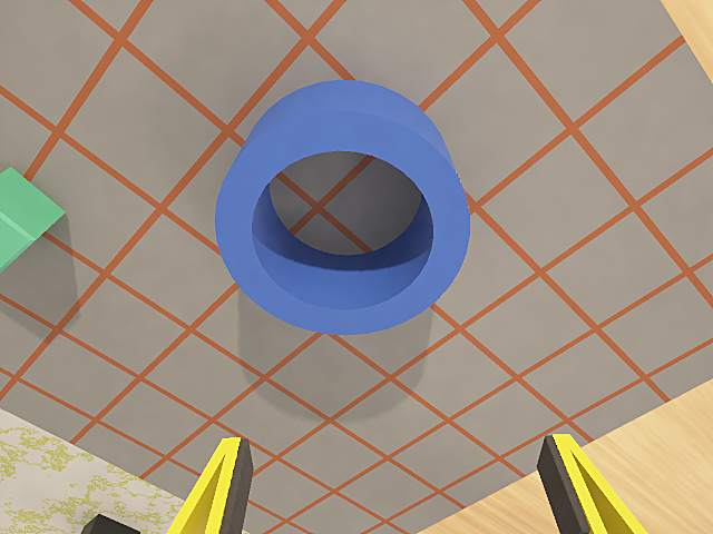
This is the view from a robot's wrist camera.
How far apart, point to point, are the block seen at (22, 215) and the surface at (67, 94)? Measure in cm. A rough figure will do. I get 6 cm.
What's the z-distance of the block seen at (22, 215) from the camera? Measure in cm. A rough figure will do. Somewhere near 24 cm.
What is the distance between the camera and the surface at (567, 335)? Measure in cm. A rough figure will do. About 30 cm from the camera.
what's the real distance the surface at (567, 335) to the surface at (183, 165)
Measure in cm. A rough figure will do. Straight line: 23 cm.
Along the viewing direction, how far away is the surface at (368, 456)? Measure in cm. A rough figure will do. About 37 cm.
